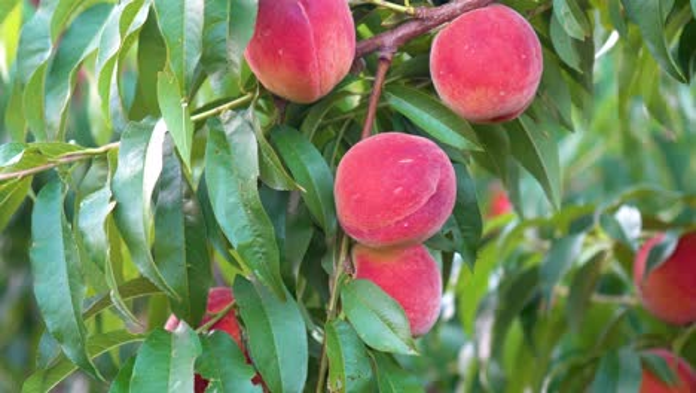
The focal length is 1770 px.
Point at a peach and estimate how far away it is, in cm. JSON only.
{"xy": [394, 189], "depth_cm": 107.2}
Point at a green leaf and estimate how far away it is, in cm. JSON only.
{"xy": [58, 276], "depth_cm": 103.2}
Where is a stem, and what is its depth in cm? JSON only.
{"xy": [377, 90], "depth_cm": 112.5}
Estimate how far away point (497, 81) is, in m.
1.103
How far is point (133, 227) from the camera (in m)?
1.012
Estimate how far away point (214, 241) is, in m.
1.106
